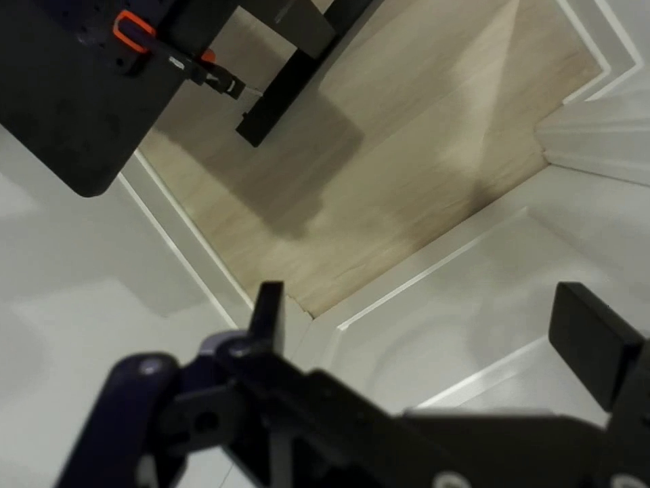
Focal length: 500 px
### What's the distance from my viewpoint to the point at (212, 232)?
157.3 cm.

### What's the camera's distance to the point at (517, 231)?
98.3 cm.

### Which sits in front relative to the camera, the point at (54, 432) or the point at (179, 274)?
The point at (54, 432).

